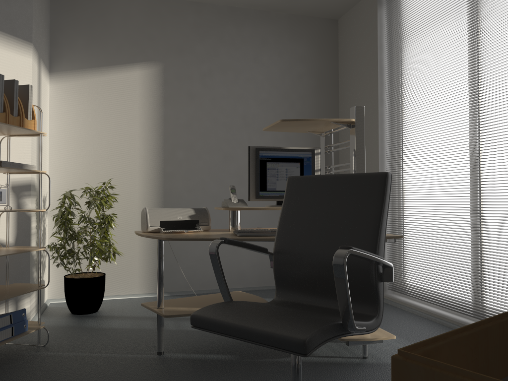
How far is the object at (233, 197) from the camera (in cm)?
298.9
